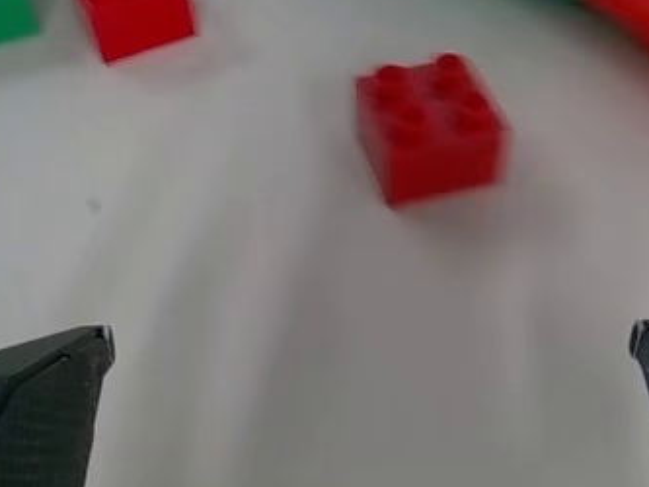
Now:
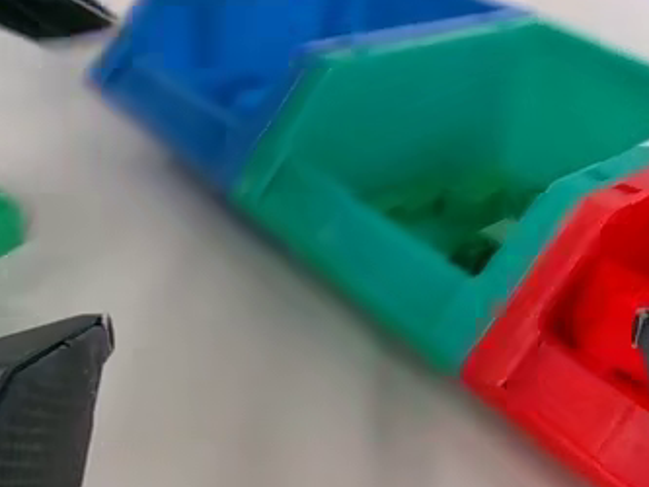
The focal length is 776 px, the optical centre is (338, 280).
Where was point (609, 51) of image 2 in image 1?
out of view
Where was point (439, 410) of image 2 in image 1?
[544, 29]
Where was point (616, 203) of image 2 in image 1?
out of view
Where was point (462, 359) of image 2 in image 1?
out of view
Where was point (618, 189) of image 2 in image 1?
out of view
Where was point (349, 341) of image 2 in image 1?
out of view
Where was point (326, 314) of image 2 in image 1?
out of view
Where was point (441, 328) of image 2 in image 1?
out of view
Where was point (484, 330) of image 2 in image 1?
out of view
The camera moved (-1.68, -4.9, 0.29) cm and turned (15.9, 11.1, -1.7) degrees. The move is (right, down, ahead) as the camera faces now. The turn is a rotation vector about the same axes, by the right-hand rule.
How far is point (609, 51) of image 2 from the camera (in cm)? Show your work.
In image 1: out of view, so can't triangulate
Depth ≈ 33.1 cm
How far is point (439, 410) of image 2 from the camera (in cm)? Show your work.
In image 1: (544, 29)
Lens distortion: small
Without the rotation = (544, 29) rotated by (-15.9, -11.1, 1.7) degrees = (386, 261)
Disparity in y = 261 - 410 = -149 px
Pixels from centre = 261 - 280 = -19 px
Depth = (focal length × move down - pixels from centre × move ahead) / disparity = (776 × (-4.9) - (-19) × 0.29) / (-149) = (-3802.4 - (-5.51)) / (-149) = -3796.89 / (-149) = 25.5 cm
